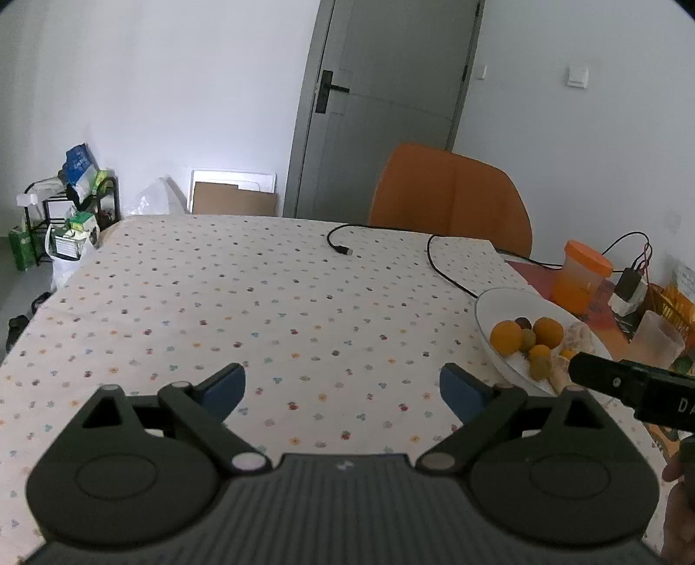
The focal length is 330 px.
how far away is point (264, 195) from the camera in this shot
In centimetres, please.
Roughly 160.7 cm.

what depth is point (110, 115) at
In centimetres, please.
Roughly 120.6 cm.

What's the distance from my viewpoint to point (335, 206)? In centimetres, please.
Roughly 176.6 cm.

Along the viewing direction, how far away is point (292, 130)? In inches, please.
Roughly 59.6 in.

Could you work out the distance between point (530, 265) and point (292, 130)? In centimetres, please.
Roughly 136.2 cm.

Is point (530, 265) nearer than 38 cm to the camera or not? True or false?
False.

